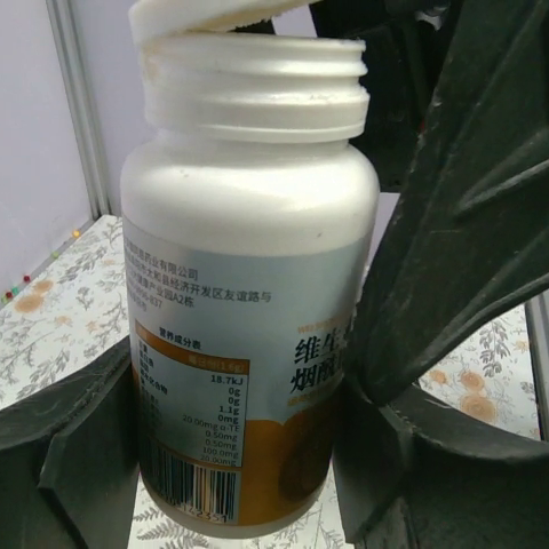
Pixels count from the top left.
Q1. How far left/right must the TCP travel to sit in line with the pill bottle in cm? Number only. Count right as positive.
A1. 0.3

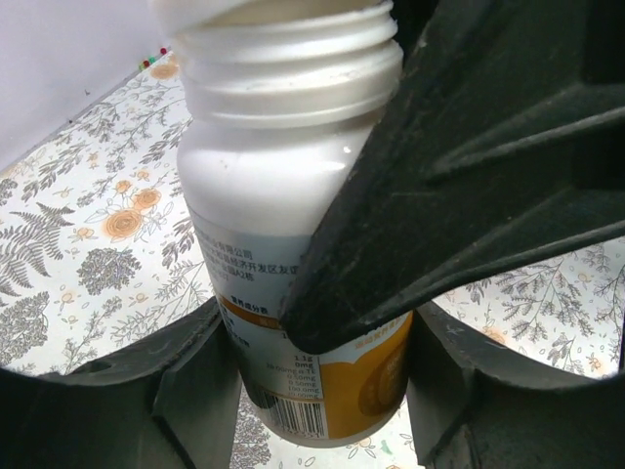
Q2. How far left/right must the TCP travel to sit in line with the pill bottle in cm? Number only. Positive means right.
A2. -0.4

